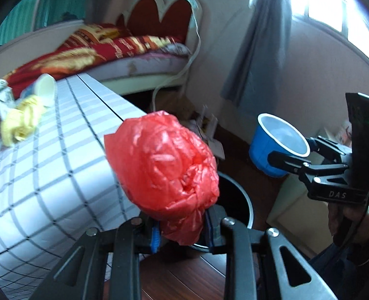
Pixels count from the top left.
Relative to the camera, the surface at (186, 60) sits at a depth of eighty-eight centimetres.
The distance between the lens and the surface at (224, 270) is forty centimetres.
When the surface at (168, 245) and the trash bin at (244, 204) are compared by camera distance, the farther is the surface at (168, 245).
